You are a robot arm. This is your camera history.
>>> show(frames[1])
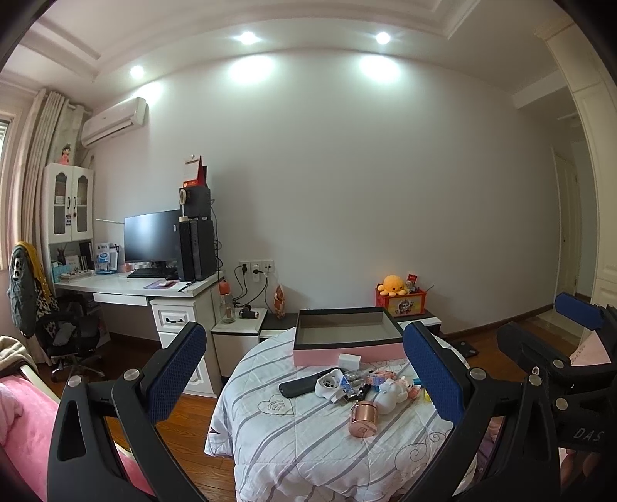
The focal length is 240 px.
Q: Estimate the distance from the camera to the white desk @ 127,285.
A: 1.25 m.
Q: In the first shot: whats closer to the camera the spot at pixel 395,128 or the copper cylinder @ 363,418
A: The copper cylinder @ 363,418.
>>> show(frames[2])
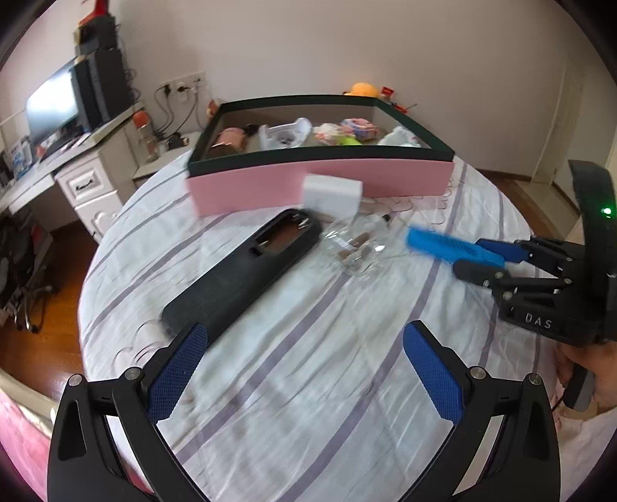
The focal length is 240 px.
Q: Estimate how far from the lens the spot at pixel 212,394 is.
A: 0.12 m.
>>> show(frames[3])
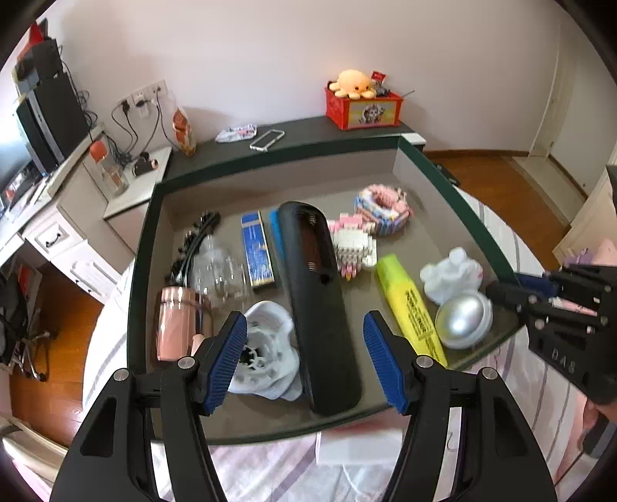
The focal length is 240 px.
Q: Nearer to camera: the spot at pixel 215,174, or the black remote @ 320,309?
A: The black remote @ 320,309.
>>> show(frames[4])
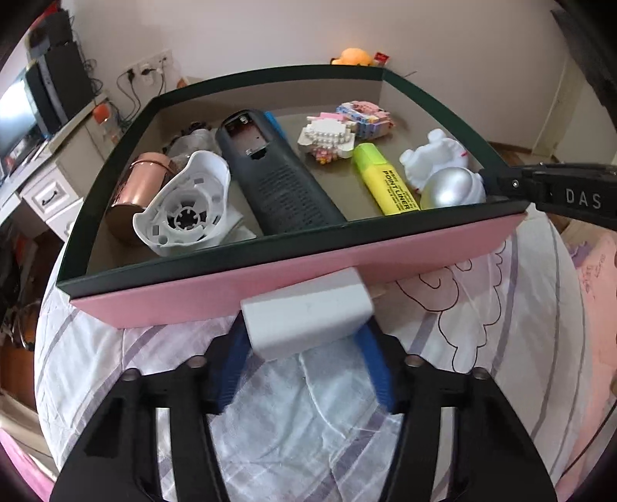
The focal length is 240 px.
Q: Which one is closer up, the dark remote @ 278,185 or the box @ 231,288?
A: The box.
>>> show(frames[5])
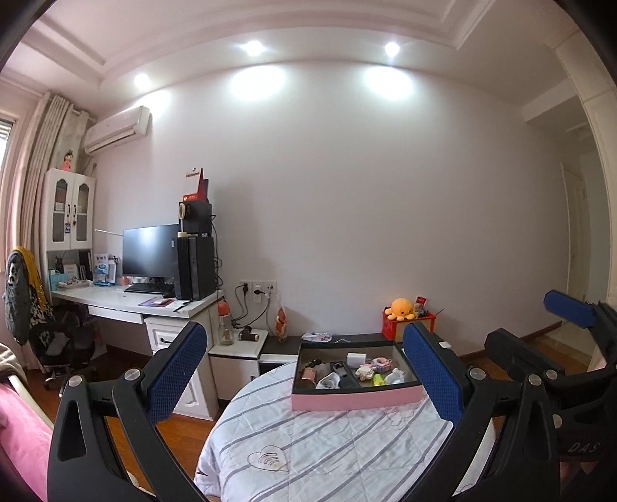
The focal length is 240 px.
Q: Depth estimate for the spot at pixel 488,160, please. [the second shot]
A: 1.59 m.
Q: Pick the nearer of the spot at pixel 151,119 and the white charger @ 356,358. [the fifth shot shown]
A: The white charger @ 356,358.
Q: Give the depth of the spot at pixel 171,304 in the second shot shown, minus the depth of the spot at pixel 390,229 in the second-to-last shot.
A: 0.06 m.
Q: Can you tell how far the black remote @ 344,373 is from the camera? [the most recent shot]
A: 0.51 m.
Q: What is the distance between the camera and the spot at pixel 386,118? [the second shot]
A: 0.33 m.
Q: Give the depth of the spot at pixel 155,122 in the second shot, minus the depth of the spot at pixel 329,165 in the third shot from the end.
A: 0.73 m.
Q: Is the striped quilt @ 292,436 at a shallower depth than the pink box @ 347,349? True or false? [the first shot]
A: True.
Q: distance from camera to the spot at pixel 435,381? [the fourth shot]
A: 0.06 m.
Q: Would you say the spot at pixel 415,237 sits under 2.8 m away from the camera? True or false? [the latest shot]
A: True.
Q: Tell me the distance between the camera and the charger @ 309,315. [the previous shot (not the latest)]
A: 0.09 m.
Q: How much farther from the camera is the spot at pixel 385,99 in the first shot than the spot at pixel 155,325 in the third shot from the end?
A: 1.38 m.
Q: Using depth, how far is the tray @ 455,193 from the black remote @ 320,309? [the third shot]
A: 0.16 m.
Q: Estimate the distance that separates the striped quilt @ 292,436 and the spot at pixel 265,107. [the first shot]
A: 1.88 m.
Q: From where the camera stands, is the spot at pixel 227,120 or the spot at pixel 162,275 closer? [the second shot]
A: The spot at pixel 162,275.
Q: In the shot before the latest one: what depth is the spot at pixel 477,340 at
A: 0.11 m.
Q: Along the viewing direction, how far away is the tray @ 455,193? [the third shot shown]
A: 0.18 m.
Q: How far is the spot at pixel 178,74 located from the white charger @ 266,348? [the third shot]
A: 1.11 m.
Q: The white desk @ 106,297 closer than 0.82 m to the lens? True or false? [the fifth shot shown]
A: False.
